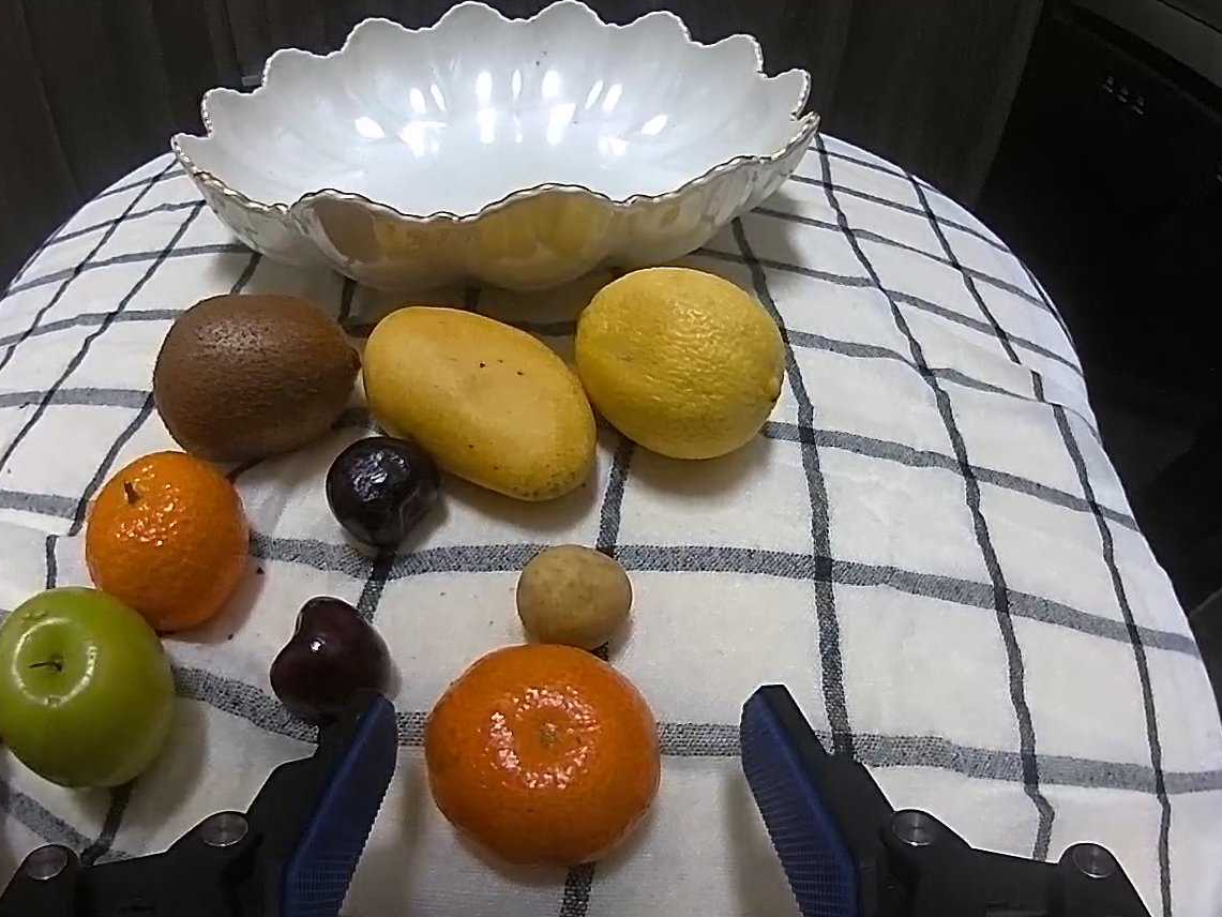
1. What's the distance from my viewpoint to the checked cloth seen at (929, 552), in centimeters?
18.0 centimeters, roughly.
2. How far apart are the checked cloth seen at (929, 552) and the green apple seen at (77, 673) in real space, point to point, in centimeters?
Close to 22.6 centimeters.
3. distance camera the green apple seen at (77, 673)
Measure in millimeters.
Maybe 108 millimeters.
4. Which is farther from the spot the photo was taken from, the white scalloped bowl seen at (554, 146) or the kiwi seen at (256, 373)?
The white scalloped bowl is further away.
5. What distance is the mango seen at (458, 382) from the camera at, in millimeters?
That's 172 millimeters.
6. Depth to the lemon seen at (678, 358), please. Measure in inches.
Looks like 6.4 inches.
